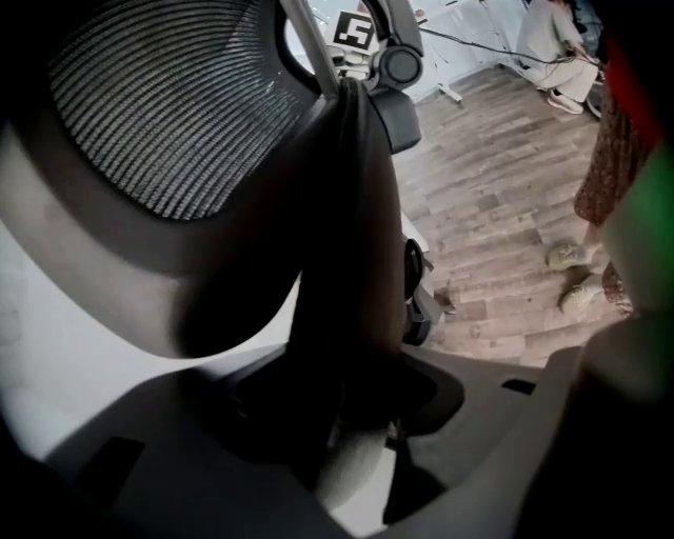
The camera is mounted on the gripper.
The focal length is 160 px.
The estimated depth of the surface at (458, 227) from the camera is 80 centimeters.
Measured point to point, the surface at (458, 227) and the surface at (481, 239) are 15 centimeters apart.
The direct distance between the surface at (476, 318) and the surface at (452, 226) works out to 54 centimeters.
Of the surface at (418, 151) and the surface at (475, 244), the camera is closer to the surface at (475, 244).
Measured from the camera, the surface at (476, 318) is 63 centimeters away.
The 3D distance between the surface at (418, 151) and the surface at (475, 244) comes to 99 centimeters.
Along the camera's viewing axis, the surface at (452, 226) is 82 centimeters out.
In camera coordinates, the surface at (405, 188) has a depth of 112 centimeters.
